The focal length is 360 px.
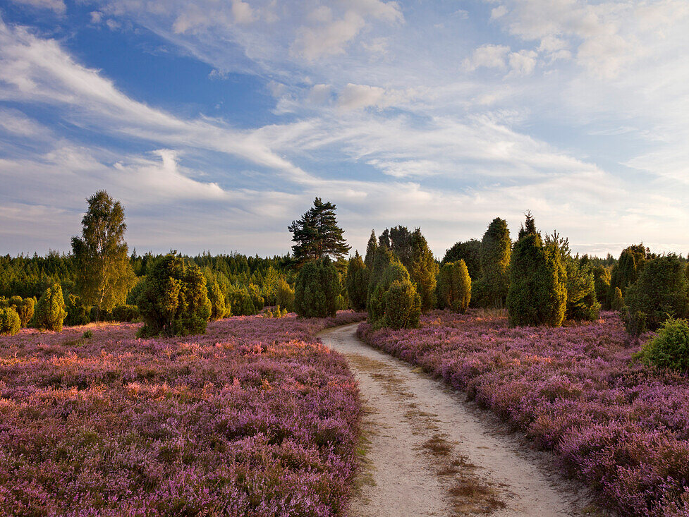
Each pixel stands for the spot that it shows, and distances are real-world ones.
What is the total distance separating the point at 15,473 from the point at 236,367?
20.0 ft

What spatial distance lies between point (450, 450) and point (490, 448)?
0.77m

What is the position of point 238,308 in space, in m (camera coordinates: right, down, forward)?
(-14.99, 7.18, 51.56)

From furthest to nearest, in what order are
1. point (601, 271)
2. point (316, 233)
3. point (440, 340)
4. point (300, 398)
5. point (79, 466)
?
point (316, 233) → point (601, 271) → point (440, 340) → point (300, 398) → point (79, 466)

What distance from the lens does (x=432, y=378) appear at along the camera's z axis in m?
12.2

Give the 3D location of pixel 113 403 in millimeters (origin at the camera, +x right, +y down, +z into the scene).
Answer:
(-4386, 2760, 6937)

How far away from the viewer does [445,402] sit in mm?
9658

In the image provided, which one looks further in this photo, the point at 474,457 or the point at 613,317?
the point at 613,317

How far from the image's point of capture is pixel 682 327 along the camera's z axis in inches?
345

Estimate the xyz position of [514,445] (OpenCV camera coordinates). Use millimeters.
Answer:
(3235, 3567, 6873)

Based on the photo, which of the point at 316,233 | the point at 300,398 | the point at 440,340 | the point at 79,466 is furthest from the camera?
the point at 316,233

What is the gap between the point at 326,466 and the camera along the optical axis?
5131 millimetres

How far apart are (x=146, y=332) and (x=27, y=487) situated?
15644 millimetres

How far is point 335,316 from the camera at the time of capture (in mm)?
33595

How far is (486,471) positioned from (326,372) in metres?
5.32

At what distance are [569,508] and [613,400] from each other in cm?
353

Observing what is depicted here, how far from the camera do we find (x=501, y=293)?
34.4m

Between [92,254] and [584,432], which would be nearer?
[584,432]

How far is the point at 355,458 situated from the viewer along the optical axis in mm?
5955

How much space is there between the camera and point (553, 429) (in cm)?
640

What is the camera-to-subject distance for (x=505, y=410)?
8.08m

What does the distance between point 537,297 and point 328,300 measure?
57.7 feet

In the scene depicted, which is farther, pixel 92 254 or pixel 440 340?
pixel 92 254
